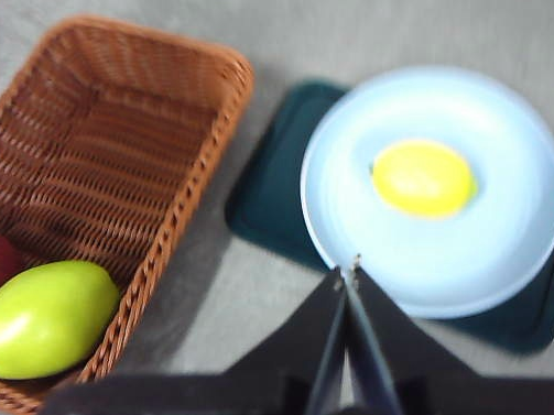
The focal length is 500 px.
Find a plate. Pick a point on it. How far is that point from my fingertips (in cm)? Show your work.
Where the fingertips would meet: at (350, 302), depth ≈ 12.3 cm
Plate: at (452, 266), depth ≈ 36.9 cm
Ahead = object depth - fingertip depth = 36.9 - 12.3 = 24.6 cm
Right of the fingertips ≈ 7.7 cm
Down from the fingertips ≈ 3.3 cm
Straight-line distance = √(ahead² + right² + down²) = √(24.6² + 7.7² + 3.3²) = 26.0 cm
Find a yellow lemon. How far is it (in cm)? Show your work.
Location: (422, 176)
Edges: (372, 178), (474, 178)
Size in the image = 474 - 372 = 102 px
Real size ≈ 7.2 cm
Depth = focal length × real size / size in the image = 500 × 7.2 / 102 = 35.3 cm
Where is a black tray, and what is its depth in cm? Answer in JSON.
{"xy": [263, 207], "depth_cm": 40.3}
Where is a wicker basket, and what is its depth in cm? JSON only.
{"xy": [111, 127], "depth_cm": 43.9}
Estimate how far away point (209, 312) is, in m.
0.38
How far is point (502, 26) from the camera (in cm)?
47.3
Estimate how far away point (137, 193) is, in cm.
41.0
